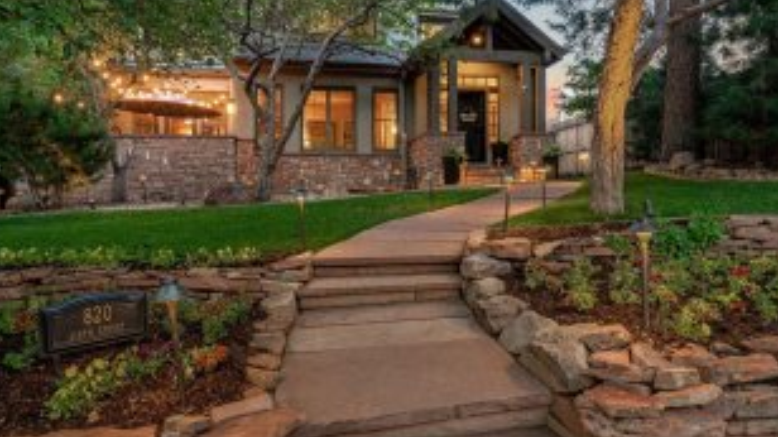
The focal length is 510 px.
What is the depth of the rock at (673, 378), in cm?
282.6
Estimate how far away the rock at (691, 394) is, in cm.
278.5
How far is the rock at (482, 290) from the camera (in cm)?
431.8
